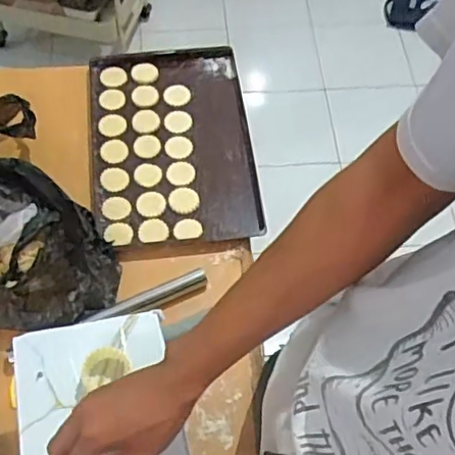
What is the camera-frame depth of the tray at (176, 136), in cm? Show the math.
Opposite edges: (182, 49), (182, 245)
True span across the view ≈ 30.4 cm
Span in pixels = 245 - 49 = 196 px
Focal length ≈ 610 px
Distance from the camera = focal length × true span / span in pixels = 610 × 30.4 / 196 = 94.6 cm
